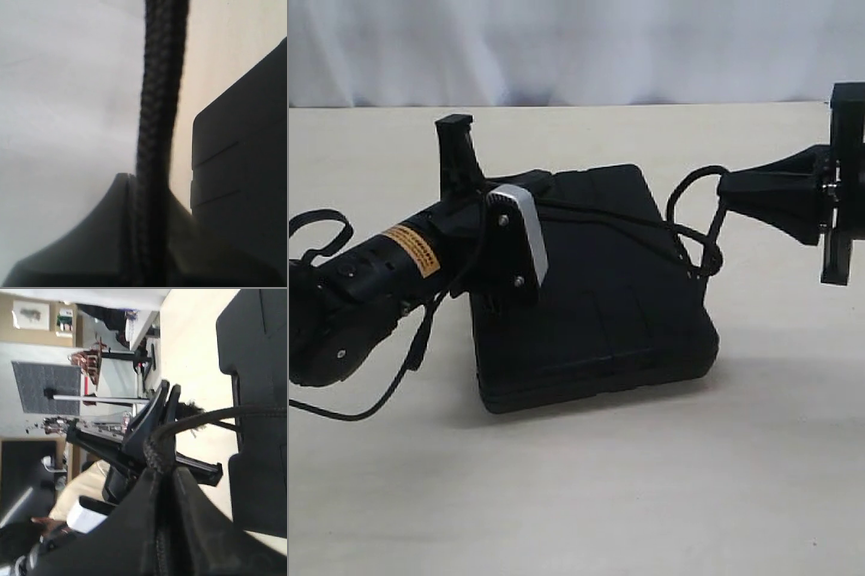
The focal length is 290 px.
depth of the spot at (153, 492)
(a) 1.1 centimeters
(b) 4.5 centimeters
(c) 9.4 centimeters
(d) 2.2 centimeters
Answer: (c)
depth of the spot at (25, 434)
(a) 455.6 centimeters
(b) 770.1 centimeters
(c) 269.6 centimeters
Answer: (a)
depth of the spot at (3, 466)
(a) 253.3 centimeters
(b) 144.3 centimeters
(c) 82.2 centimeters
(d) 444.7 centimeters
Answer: (d)
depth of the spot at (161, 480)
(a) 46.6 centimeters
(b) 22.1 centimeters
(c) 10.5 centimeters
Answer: (c)
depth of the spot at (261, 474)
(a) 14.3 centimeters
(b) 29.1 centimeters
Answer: (b)
